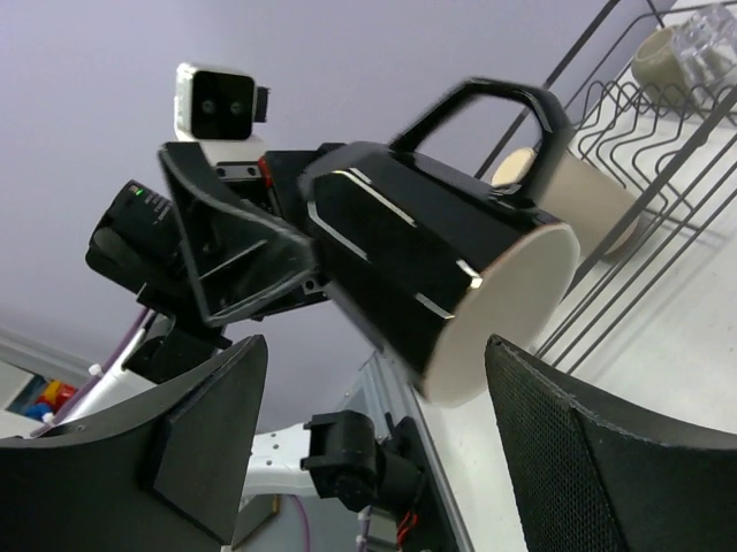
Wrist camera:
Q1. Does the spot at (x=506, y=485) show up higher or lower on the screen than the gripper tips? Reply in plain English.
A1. In the picture, the spot at (x=506, y=485) appears lower than the gripper tips.

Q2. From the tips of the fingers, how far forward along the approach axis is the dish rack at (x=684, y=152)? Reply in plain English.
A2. Ignoring sideways offset, the dish rack at (x=684, y=152) is ahead of the fingertips along the approach axis by 20.5 cm.

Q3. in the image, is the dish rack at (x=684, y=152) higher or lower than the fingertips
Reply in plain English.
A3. In the image, the dish rack at (x=684, y=152) appears higher than the fingertips.

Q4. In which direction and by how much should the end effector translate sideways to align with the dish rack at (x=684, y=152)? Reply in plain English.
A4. To be in line with the dish rack at (x=684, y=152), the fingertips should slide 22.8 cm right.

